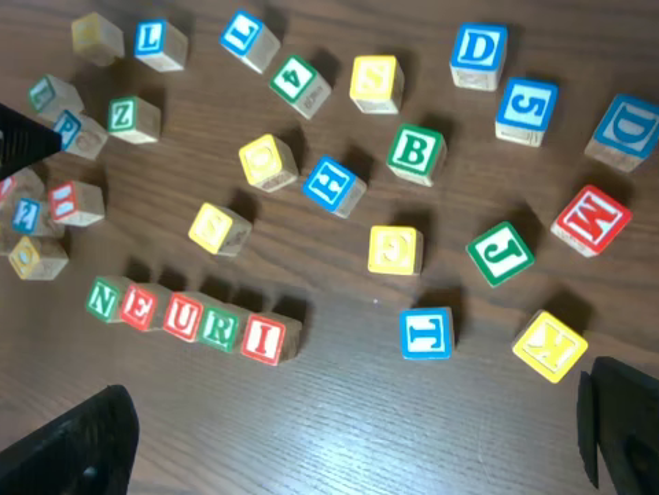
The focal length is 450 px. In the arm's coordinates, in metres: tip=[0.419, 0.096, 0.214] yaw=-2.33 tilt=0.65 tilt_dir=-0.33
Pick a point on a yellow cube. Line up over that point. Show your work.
Yellow cube: at (549, 348)
Spot straight below the gripper: (442, 348)
Offset right in the picture ≈ 0.061 m
Offset up in the picture ≈ 0.001 m
Picture right, in the arm's axes = (cos(yaw), sin(yaw)) = (cos(-2.33), sin(-2.33)) = (-0.688, -0.725)
Picture up, in the arm's axes = (-sin(yaw), cos(yaw)) = (0.725, -0.688)
Move = offset right × picture right + offset up × picture up = 0.061 × (-0.688, -0.725) + 0.001 × (0.725, -0.688) = (-0.041, -0.045) m
Target = tip + move = (0.419, 0.096) + (-0.041, -0.045) = (0.378, 0.051) m
Length of the move = √((-0.041)² + (-0.045)²) = 0.061 m
Lined up before the move (within 0.02 m)? 0.061 ≥ 0.02, so no
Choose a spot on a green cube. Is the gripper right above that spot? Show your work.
Green cube: at (501, 253)
Spot straight below the gripper: (442, 348)
Offset right in the picture ≈ 0.037 m
Offset up in the picture ≈ 0.057 m
Picture right, in the arm's axes = (cos(yaw), sin(yaw)) = (cos(-2.33), sin(-2.33)) = (-0.688, -0.725)
Picture up, in the arm's axes = (-sin(yaw), cos(yaw)) = (0.725, -0.688)
Move = offset right × picture right + offset up × picture up = 0.037 × (-0.688, -0.725) + 0.057 × (0.725, -0.688) = (0.016, -0.066) m
Target = tip + move = (0.419, 0.096) + (0.016, -0.066) = (0.435, 0.030) m
Length of the move = √(0.016² + (-0.066)²) = 0.068 m
Lined up (within 0.02 m)? 0.068 ≥ 0.02, so no
